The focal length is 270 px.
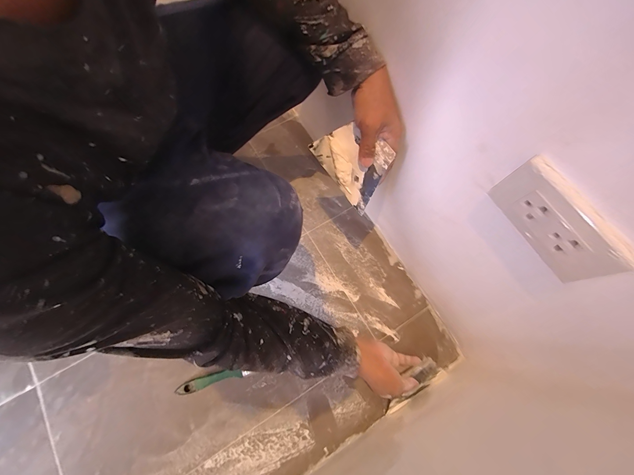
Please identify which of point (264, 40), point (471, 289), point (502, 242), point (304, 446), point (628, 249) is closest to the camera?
point (628, 249)

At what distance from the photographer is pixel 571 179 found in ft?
0.760

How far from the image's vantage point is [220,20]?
37.2 centimetres

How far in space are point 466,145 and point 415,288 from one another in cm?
36.4

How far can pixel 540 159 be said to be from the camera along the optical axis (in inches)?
9.64

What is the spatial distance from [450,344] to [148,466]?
0.621 metres

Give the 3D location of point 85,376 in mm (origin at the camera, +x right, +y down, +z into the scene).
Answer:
(-457, 274, 540)

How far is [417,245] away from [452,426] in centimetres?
29.7

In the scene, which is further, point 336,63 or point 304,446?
point 304,446

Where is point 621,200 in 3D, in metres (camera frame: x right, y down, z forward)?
(0.235, -0.029, 0.212)

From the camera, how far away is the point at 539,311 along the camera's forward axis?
34.0 cm

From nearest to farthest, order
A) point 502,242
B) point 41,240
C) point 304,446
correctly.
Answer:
point 41,240 → point 502,242 → point 304,446

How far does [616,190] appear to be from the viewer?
211 millimetres

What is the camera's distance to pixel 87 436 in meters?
0.516

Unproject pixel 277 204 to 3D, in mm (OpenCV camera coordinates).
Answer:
(-41, -34, 282)

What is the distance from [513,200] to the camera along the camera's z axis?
28.3 cm

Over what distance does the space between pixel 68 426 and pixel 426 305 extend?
749 mm

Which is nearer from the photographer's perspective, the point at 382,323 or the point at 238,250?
the point at 238,250

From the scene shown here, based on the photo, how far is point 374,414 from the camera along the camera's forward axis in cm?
53.1

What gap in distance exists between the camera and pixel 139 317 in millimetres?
212

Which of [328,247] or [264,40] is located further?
[328,247]

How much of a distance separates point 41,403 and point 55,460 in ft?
0.345

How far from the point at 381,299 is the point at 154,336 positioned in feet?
1.519
